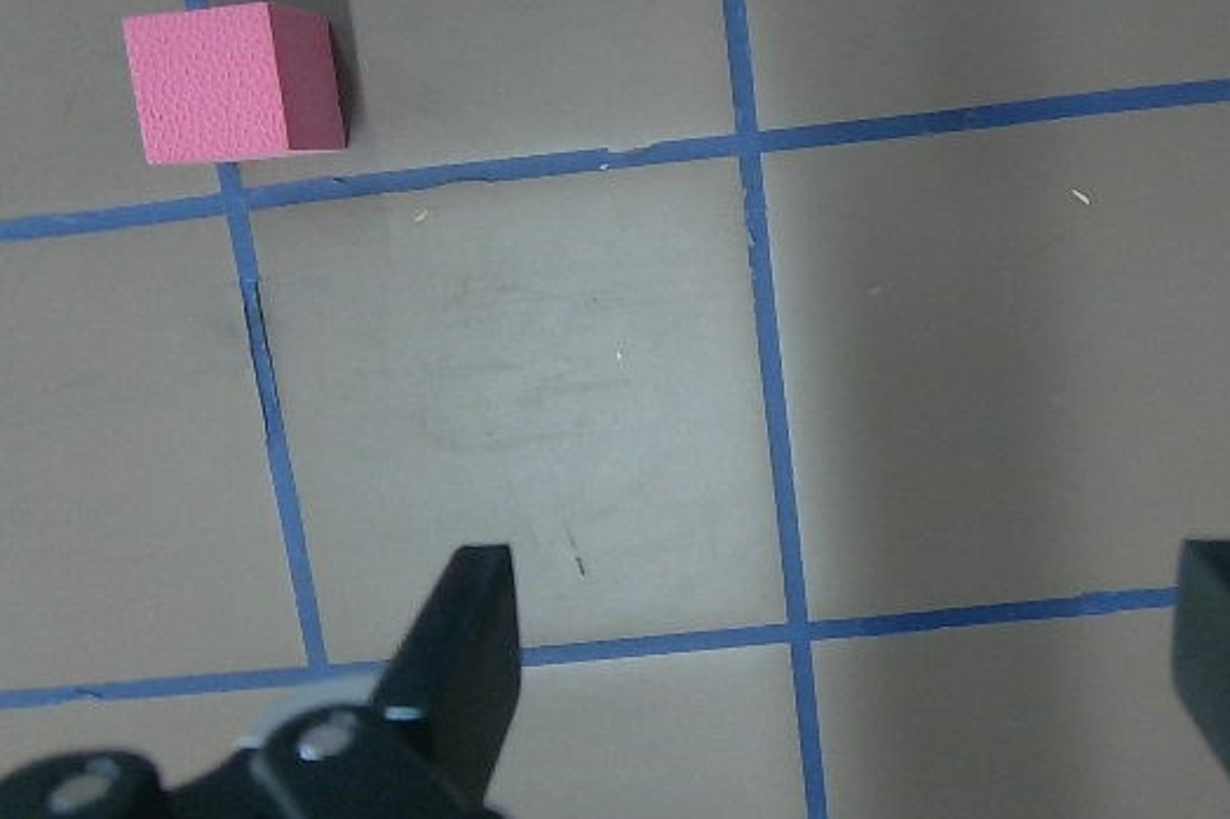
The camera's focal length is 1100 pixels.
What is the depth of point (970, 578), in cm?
53.3
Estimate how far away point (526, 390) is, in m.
0.523
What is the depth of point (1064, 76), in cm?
49.0
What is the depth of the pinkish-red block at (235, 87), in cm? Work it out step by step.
Actual size ≈ 6.0 cm
Edge pixels: (226, 8), (243, 157)
Apparent size = sqrt((243 - 226)^2 + (157 - 8)^2) = 150 px
Depth = focal length * actual size / apparent size = 1100 * 6.0 / 150 = 44.0 cm
